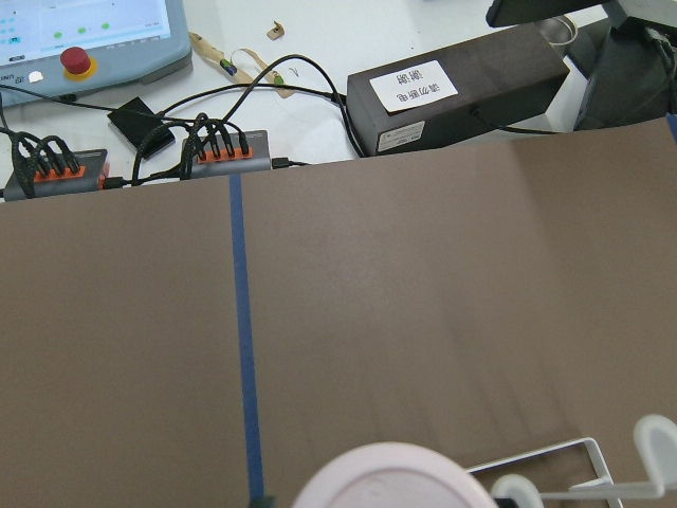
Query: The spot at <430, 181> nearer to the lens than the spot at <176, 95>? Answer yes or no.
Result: yes
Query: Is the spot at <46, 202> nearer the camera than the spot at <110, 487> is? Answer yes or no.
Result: no
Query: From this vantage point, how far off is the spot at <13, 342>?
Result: 35.8 centimeters
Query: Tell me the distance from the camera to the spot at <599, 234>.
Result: 40.4 centimeters
